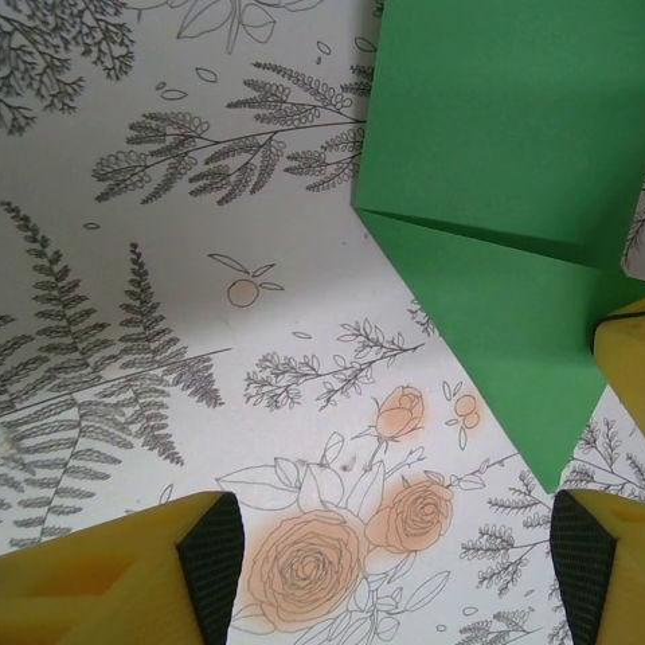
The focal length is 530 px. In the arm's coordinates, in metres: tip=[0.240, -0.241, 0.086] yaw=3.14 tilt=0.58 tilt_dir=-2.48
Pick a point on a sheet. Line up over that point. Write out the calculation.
Sheet: at (516, 148)
Spot straight below the gripper: (283, 416)
Offset right in the picture ≈ 0.073 m
Offset up in the picture ≈ 0.081 m
Picture right, in the arm's axes = (cos(yaw), sin(yaw)) = (cos(3.14), sin(3.14)) = (-1.000, 0.002)
Picture up, in the arm's axes = (-sin(yaw), cos(yaw)) = (-0.002, -1.000)
Move = offset right × picture right + offset up × picture up = 0.073 × (-1.000, 0.002) + 0.081 × (-0.002, -1.000) = (-0.073, -0.081) m
Target = tip + move = (0.240, -0.241) + (-0.073, -0.081) = (0.167, -0.322) m
Length of the move = √((-0.073)² + (-0.081)²) = 0.109 m
Lined up before the move (within 0.02 m)? 0.109 ≥ 0.02, so no
